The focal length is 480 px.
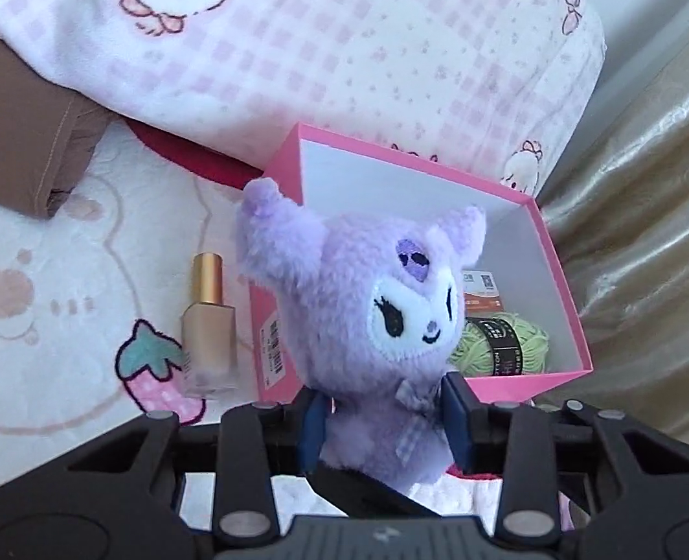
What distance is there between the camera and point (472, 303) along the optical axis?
18.85 inches

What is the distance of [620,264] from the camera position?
26.72 inches

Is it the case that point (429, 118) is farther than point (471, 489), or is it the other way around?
point (429, 118)

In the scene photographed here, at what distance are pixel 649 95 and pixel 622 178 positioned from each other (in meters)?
0.146

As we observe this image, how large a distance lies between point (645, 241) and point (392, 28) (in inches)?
20.26

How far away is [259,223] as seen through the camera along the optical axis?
131 millimetres

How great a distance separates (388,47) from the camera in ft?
1.349

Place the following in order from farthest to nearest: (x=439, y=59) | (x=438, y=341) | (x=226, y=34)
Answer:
1. (x=439, y=59)
2. (x=226, y=34)
3. (x=438, y=341)

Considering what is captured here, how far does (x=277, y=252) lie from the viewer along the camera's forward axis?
129 mm

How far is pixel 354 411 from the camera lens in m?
0.137

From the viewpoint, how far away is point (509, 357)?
41.2cm

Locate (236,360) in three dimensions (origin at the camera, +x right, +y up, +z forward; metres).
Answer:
(-0.078, -0.058, 0.341)

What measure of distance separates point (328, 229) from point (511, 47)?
1.472 ft

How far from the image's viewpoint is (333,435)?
0.137 m

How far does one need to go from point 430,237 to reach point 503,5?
42.0 centimetres

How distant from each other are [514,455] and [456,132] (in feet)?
1.518

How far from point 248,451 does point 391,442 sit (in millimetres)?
63

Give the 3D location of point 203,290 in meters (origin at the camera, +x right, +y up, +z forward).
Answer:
(-0.107, -0.008, 0.358)

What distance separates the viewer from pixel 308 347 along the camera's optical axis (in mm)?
132

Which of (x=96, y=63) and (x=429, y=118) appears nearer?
(x=96, y=63)

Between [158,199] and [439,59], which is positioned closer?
[158,199]

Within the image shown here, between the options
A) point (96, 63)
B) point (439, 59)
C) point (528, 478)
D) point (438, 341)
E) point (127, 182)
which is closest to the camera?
point (528, 478)

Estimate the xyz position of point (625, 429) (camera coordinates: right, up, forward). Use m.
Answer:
(0.055, -0.030, 0.081)
